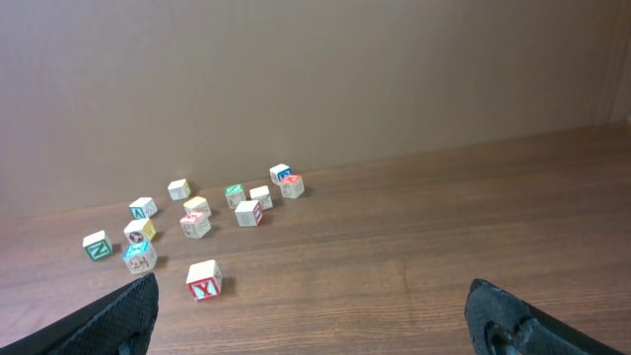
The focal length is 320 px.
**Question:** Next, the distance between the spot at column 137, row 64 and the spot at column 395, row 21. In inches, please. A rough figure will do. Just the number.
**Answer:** 18

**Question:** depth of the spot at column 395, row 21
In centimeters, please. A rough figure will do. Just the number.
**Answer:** 52

